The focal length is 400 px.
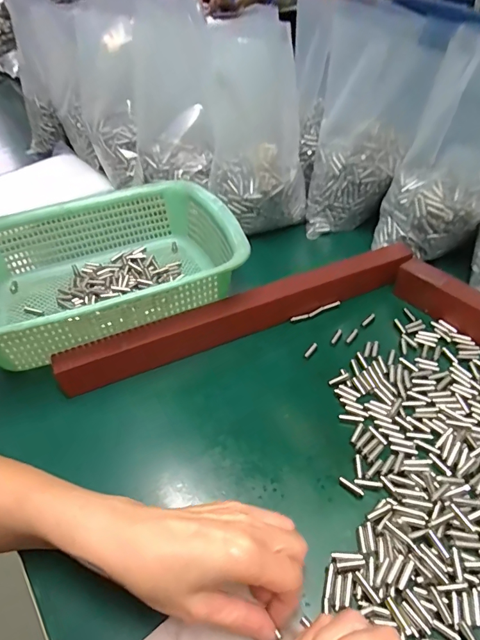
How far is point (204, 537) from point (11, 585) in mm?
384

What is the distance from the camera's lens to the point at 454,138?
1.454ft

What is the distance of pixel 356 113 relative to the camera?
50.7cm

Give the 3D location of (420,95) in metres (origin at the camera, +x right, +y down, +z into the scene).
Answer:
(0.197, -0.242, 0.475)

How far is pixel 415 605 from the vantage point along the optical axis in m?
0.23

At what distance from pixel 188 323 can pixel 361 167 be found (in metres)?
0.30

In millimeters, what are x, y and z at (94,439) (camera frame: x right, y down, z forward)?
(-140, 116, 374)

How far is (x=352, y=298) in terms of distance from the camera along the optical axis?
474 millimetres

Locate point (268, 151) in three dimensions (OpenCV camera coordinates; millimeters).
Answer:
(37, -217, 562)

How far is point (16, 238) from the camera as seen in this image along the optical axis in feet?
2.06

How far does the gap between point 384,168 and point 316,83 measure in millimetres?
157

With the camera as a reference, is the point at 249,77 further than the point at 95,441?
Yes

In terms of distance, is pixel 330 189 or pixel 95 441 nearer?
pixel 95 441

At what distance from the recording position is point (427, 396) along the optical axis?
1.178 ft

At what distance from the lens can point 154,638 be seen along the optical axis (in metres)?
0.23

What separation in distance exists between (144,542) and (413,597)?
0.17 meters

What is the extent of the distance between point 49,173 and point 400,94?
580mm

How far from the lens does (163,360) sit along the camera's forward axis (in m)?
0.41

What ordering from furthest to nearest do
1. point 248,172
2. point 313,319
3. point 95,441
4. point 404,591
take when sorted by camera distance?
point 248,172, point 313,319, point 95,441, point 404,591

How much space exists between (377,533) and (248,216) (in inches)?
16.00

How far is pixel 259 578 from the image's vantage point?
0.675 ft

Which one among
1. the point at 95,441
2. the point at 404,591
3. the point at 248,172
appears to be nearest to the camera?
the point at 404,591
